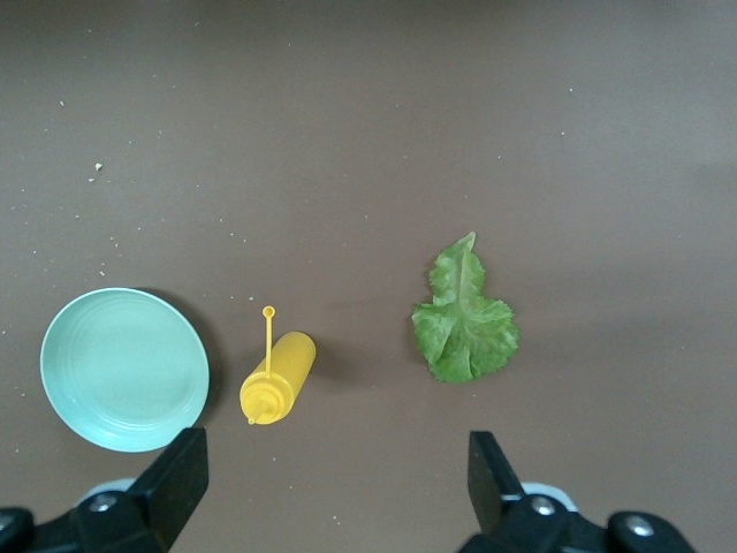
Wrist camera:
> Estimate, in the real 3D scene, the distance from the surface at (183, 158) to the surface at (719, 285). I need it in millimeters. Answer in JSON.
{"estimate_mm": 625}
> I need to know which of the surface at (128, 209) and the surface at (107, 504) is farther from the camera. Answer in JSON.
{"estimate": "surface at (128, 209)"}
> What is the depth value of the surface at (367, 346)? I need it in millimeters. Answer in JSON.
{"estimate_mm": 525}
